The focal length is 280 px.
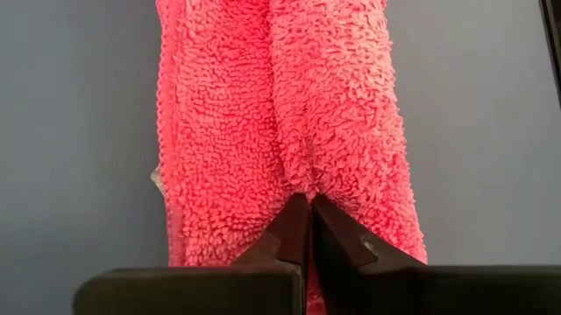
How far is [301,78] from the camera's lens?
0.364 ft

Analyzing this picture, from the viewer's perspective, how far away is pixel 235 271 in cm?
3.5

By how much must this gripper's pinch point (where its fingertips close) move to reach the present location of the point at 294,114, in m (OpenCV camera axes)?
(-0.006, -0.037, 0.002)

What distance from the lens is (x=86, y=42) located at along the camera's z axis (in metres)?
0.113

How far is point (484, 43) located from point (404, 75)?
11.8 cm

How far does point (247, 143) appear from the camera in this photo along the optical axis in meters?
0.112

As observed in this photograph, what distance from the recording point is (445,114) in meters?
0.219

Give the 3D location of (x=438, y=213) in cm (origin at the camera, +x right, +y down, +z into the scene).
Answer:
(10.8, 3.7, 19.6)

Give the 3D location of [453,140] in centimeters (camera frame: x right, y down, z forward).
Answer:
(13.2, -1.6, 21.9)

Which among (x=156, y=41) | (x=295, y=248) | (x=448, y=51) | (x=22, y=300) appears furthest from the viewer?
(x=448, y=51)

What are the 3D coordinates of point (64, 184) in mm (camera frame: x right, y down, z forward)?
(-79, 9, 102)

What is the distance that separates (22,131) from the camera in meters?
0.099

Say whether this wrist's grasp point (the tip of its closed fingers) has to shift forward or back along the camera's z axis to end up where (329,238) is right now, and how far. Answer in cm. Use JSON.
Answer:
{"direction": "back", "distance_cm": 3.3}

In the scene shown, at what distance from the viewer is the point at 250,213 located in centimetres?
10.6

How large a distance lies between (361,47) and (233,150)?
2.50 inches

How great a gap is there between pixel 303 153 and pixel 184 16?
0.071 m

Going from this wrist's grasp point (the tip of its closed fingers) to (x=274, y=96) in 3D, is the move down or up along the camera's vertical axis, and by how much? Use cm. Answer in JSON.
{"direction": "up", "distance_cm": 4.5}

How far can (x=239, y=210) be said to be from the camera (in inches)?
4.17

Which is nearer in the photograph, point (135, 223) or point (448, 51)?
point (135, 223)

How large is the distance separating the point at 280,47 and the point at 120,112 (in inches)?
2.77

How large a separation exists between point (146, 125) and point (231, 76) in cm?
4.1

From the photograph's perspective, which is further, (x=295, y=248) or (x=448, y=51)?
(x=448, y=51)

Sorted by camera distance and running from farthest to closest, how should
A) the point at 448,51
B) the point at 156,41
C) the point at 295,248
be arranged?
the point at 448,51 → the point at 156,41 → the point at 295,248

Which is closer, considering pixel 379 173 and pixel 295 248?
pixel 295 248

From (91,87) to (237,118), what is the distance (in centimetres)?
5.9

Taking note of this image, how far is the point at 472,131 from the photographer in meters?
0.232

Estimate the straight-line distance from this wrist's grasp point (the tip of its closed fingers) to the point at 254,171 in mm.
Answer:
26
